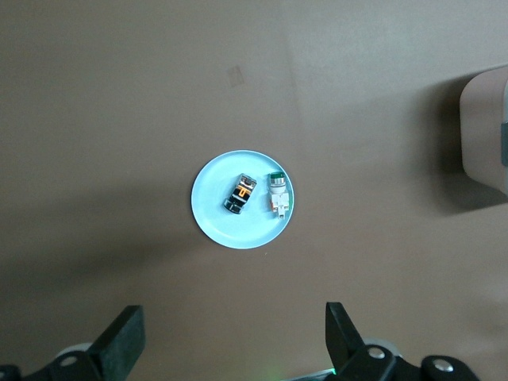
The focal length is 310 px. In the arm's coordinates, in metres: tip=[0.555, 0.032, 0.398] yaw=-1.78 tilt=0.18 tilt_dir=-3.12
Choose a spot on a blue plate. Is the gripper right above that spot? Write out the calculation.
Blue plate: pixel (249, 229)
Where the gripper would land: (241, 170)
Gap right in the image ≈ 0.012 m
Gap up in the image ≈ -0.115 m
Image right, in the arm's axes = (cos(yaw), sin(yaw)) = (cos(-1.78), sin(-1.78)) = (-0.208, -0.978)
Image up, in the arm's axes = (-sin(yaw), cos(yaw)) = (0.978, -0.208)
Move = gap right * image right + gap up * image up = 0.012 * (-0.208, -0.978) + (-0.115) * (0.978, -0.208) = (-0.115, 0.012) m
New position = tip + move = (0.555, 0.032) + (-0.115, 0.012) = (0.440, 0.044) m
Length of the move = sqrt((-0.115)^2 + 0.012^2) = 0.116 m
Lined up (within 0.02 m)? 0.116 >= 0.02, so no
